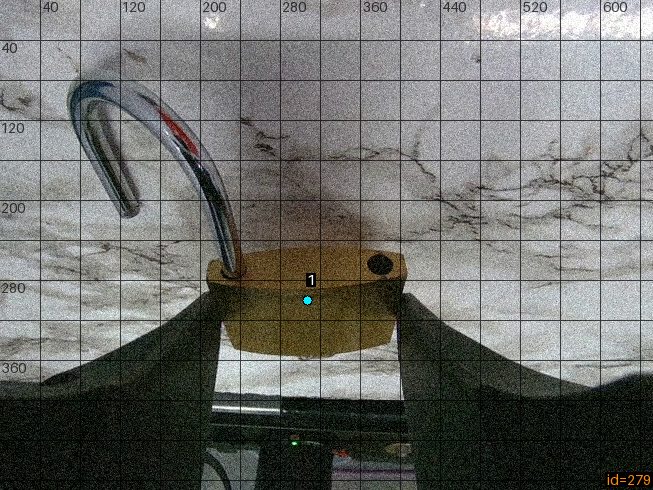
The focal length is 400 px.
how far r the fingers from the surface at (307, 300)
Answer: 20 mm
